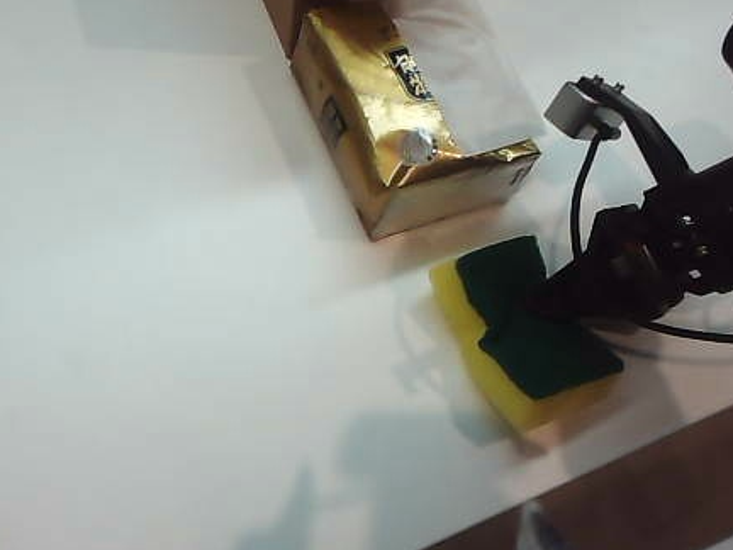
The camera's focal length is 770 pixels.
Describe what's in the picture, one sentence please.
A dark robot gripper is at a green and yellow sponge on a white table, with a shiny gold package nearby.
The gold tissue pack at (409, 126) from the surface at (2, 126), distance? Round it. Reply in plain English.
It's about 24 centimetres.
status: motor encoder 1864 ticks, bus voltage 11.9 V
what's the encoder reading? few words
1864 ticks
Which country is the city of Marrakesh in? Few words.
It's in Morocco
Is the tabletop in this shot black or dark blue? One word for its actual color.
White
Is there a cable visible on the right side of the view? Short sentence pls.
Yes, a black cable is visible on the right.
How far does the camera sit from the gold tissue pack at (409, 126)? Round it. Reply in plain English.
I'd estimate 43 centimetres.
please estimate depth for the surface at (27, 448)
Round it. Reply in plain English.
The depth is 38 centimetres.
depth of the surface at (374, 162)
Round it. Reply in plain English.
43 centimetres.
